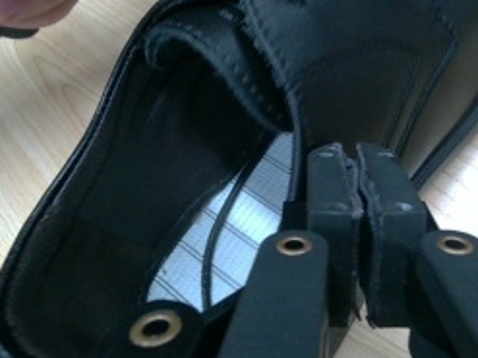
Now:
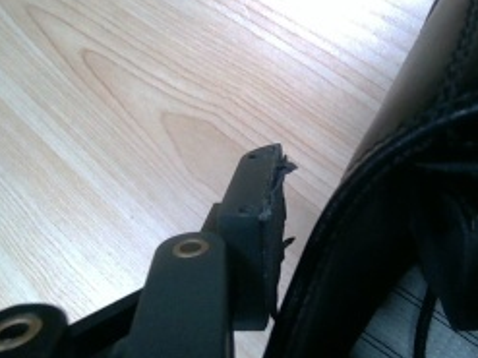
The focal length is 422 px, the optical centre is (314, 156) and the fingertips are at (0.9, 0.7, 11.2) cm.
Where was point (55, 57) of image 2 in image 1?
[44, 88]
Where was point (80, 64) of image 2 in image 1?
[58, 93]
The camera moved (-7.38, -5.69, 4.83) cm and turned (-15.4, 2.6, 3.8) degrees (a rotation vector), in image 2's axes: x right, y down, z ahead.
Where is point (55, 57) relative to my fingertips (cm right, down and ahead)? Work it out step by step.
In image 1: (44, 88)
Lens distortion: small
Without the rotation = (44, 88) rotated by (15.4, -2.6, -3.8) degrees = (-16, -19)
Parallax in y = -19 - 57 = -76 px
Pixels from centre = -19 - 156 = -175 px
Depth = (focal length * move down - pixels from centre * move ahead) / parallax = (422 * (-5.69) - (-175) * 4.83) / (-76) = (-2401.18 - (-845.25)) / (-76) = -1555.93 / (-76) = 20.5 cm
Right of the camera = (x - centre x) * depth / focal length = (55 - 314) * 20.5 / 422 = -12.6 cm
Down from the camera = (y - centre y) * depth / focal length = (57 - 156) * 20.5 / 422 = -4.8 cm
Offset = (right, down, depth) - fingertips = (-12.6, -4.8, 20.5) - (0.9, 0.7, 11.2) = (-13.5, -5.5, 9.3) cm
Is that point where the fingertips would close? no
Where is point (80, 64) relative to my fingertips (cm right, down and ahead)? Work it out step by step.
In image 1: (58, 93)
Lens distortion: small
Without the rotation = (58, 93) rotated by (15.4, -2.6, -3.8) degrees = (2, -14)
Parallax in x = 2 - 80 = -78 px
Pixels from centre = 2 - 314 = -312 px
Depth = (focal length * move right - pixels from centre * move ahead) / parallax = (422 * (-7.38) - (-312) * 4.83) / (-78) = (-3114.36 - (-1506.96)) / (-78) = -1607.4 / (-78) = 20.6 cm
Right of the camera = (x - centre x) * depth / focal length = (80 - 314) * 20.6 / 422 = -11.4 cm
Down from the camera = (y - centre y) * depth / focal length = (64 - 156) * 20.6 / 422 = -4.5 cm
Offset = (right, down, depth) - fingertips = (-11.4, -4.5, 20.6) - (0.9, 0.7, 11.2) = (-12.3, -5.2, 9.4) cm
Is that point where the fingertips would close? no
